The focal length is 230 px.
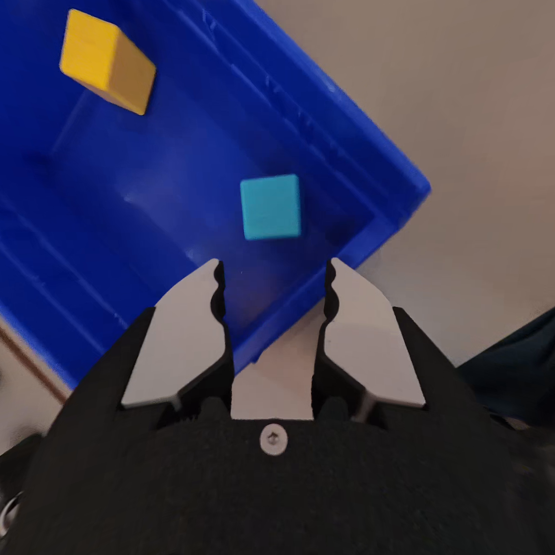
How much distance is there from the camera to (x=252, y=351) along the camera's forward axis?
0.575 ft

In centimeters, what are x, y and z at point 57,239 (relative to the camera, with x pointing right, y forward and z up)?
(-18.9, 20.1, 3.3)

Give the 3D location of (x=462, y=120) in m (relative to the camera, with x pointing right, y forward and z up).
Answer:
(0.134, 0.169, 0.114)

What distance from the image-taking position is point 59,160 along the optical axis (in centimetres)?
23.3

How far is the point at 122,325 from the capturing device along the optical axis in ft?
0.624

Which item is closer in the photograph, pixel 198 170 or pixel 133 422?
pixel 133 422

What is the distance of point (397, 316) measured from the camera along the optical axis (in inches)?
3.38

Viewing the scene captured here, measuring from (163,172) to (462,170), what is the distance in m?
0.248

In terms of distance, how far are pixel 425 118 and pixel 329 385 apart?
20.5 cm

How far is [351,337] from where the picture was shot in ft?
0.255

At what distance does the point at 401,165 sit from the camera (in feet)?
0.305

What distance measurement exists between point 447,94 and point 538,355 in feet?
1.007

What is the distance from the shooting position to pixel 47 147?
0.227m

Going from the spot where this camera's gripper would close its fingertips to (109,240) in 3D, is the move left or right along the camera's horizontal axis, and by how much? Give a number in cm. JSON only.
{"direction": "left", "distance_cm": 17.0}

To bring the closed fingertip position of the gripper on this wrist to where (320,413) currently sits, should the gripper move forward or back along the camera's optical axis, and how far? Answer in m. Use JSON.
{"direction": "back", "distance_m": 0.086}

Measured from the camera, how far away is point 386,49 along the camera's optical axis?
170mm

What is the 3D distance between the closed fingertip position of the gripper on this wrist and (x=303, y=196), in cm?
7.7

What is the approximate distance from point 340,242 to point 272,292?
0.075 metres

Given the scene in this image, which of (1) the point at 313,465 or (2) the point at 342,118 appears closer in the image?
(1) the point at 313,465

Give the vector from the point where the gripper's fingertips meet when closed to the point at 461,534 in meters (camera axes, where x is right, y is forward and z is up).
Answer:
(0.031, -0.106, -0.051)

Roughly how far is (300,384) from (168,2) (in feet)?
0.994

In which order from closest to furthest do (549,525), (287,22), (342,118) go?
(342,118) → (287,22) → (549,525)

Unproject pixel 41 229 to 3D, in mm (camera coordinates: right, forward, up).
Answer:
(-199, 196, 40)

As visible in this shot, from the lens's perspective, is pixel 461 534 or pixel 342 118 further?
pixel 342 118

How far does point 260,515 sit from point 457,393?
0.183 feet

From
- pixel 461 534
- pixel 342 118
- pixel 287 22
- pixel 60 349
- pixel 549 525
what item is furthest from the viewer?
pixel 549 525

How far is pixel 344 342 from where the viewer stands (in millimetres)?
75
